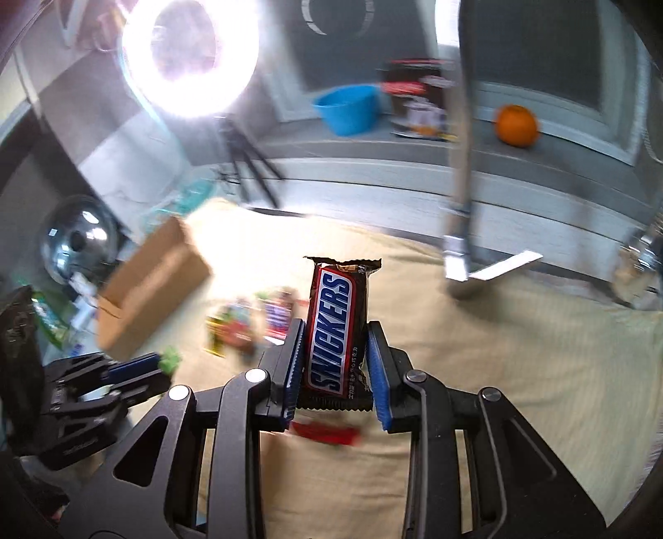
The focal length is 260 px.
Query: What's the z-distance of the round orange fruit at (517, 125) from the camera? [m] Round it. Leave out the unit.
Result: 0.24
Query: Find the distance between the spot at (345, 94) and the camera. [m] Round it. Leave out the unit.
Result: 0.41
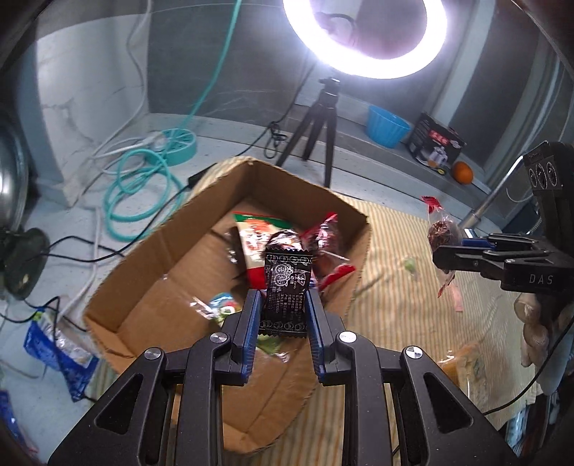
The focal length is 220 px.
Query: What's the z-distance of the black printed snack packet at (285, 290) from the camera? [m] Round it. Leave out the unit.
Result: 0.12
Query: Find the distance between the spot at (295, 94) and the camera. [m] Round it. Leave out the unit.
Result: 0.38
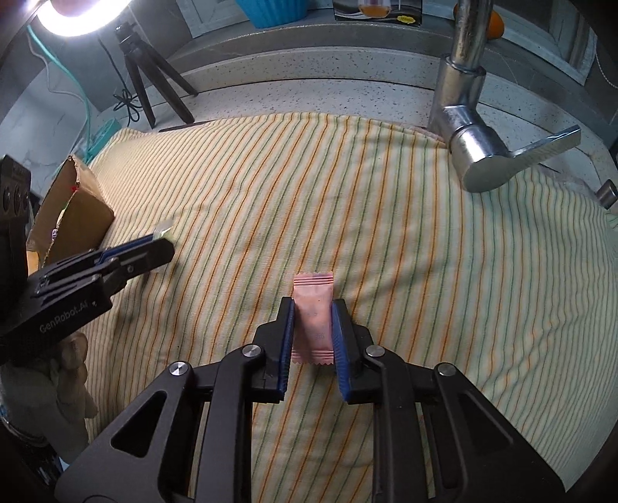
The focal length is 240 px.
Query: What's the z-distance of the spot at (262, 288) from the camera? [m] Round it. Leave out the unit.
Result: 0.14
Query: Find the distance between the pink packet at (314, 310) and the camera. [m] Round it. Leave out the unit.
Result: 0.12
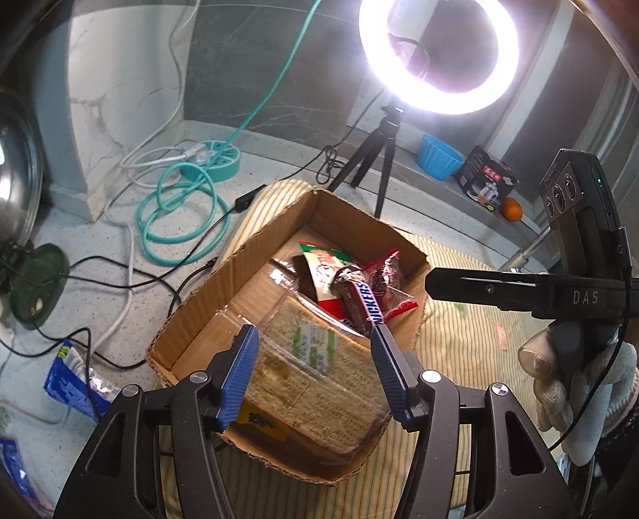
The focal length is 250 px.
Query: What's the z-distance of the cardboard box at (248, 256) from the camera? [m] Round it. Leave out the unit.
Result: 0.22
Query: Find the distance between the wrapped tan bread pack at (316, 371) and the camera. [m] Round it. Leave out the unit.
Result: 0.16
